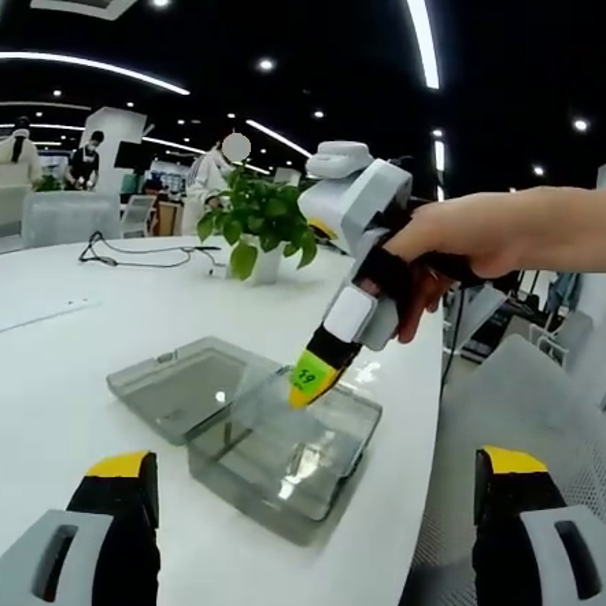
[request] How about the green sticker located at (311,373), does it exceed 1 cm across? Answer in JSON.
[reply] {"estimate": true}
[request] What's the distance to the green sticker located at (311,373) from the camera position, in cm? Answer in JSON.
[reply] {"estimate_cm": 19}
